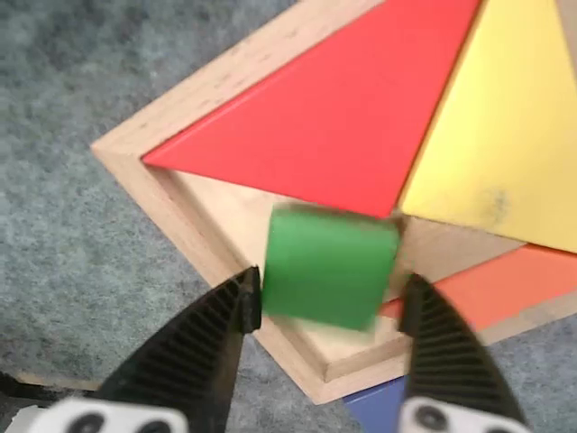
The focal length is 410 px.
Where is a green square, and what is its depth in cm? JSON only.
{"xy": [329, 265], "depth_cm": 11.5}
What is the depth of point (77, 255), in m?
0.14
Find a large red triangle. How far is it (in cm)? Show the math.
Location: (334, 126)
Edge pixels: (295, 57), (392, 208)
Span in the image = √((392 − 295)² + (208 − 57)²) = 179 px
Physical span ≈ 4.8 cm
Distance from the camera = focal length × physical span / span in the image = 410 × 4.8 / 179 = 11.0 cm
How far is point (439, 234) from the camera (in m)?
0.12
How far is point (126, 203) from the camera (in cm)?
12.9
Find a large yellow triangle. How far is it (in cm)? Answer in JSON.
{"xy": [505, 135], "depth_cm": 10.6}
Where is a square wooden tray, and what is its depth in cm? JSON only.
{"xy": [181, 193], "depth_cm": 12.2}
